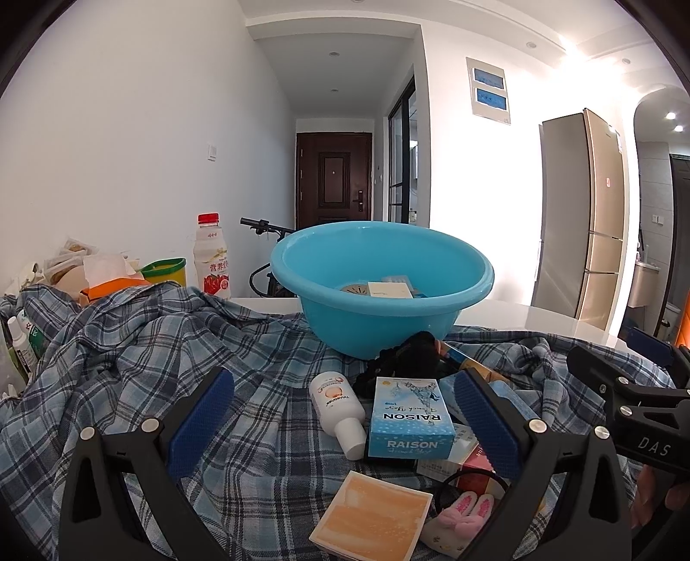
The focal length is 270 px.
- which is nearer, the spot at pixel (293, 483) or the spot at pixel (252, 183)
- The spot at pixel (293, 483).
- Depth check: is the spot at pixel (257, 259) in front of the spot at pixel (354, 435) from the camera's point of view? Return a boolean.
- False
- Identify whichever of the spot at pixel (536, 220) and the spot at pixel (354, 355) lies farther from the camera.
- The spot at pixel (536, 220).
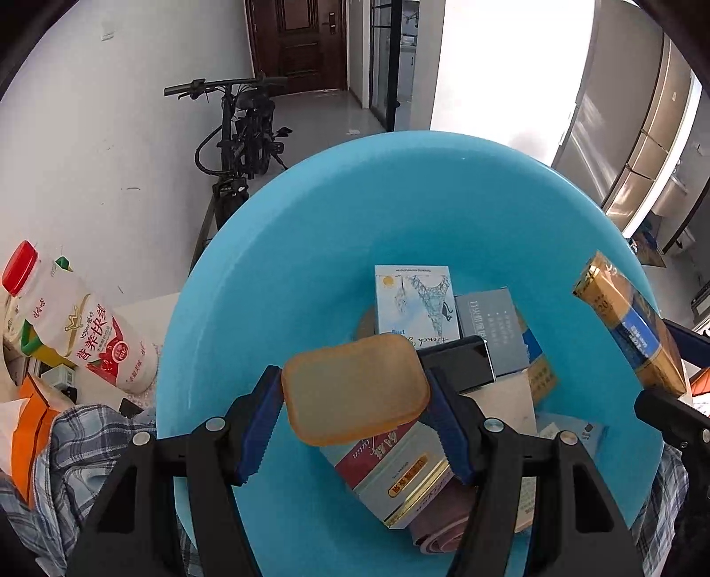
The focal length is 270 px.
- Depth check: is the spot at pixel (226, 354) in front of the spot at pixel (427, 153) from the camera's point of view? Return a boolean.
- True
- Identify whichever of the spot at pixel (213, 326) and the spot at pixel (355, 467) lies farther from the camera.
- The spot at pixel (355, 467).
